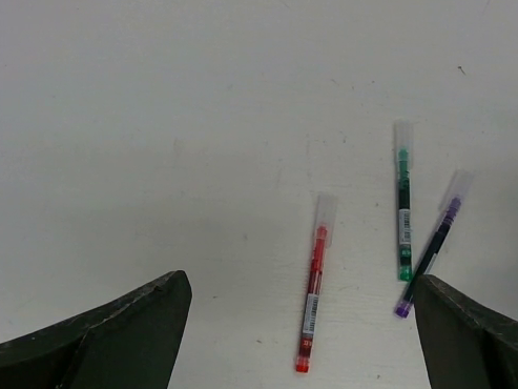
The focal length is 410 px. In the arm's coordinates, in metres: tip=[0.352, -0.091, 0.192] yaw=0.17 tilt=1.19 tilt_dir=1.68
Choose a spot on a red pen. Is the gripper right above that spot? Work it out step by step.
Red pen: pixel (326, 210)
Going straight down, the gripper lands at: (274, 324)
Gap right in the image ≈ 0.039 m
Gap up in the image ≈ 0.092 m
Image right, in the arm's axes = (cos(yaw), sin(yaw)) = (cos(0.17), sin(0.17)) = (0.986, 0.169)
Image up, in the arm's axes = (-sin(yaw), cos(yaw)) = (-0.169, 0.986)
Move = gap right × image right + gap up × image up = 0.039 × (0.986, 0.169) + 0.092 × (-0.169, 0.986) = (0.023, 0.097) m
Goal = tip + move = (0.352, -0.091) + (0.023, 0.097) = (0.375, 0.006) m
Length of the move = √(0.023² + 0.097²) = 0.100 m
Lined up (within 0.02 m)? 0.100 ≥ 0.02, so no
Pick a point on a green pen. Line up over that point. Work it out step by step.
Green pen: pixel (402, 129)
Going straight down, the gripper lands at: (274, 324)
Gap right in the image ≈ 0.107 m
Gap up in the image ≈ 0.169 m
Image right, in the arm's axes = (cos(yaw), sin(yaw)) = (cos(0.17), sin(0.17)) = (0.986, 0.169)
Image up, in the arm's axes = (-sin(yaw), cos(yaw)) = (-0.169, 0.986)
Move = gap right × image right + gap up × image up = 0.107 × (0.986, 0.169) + 0.169 × (-0.169, 0.986) = (0.077, 0.185) m
Goal = tip + move = (0.352, -0.091) + (0.077, 0.185) = (0.429, 0.094) m
Length of the move = √(0.077² + 0.185²) = 0.200 m
Lined up before the move (within 0.02 m)? 0.200 ≥ 0.02, so no
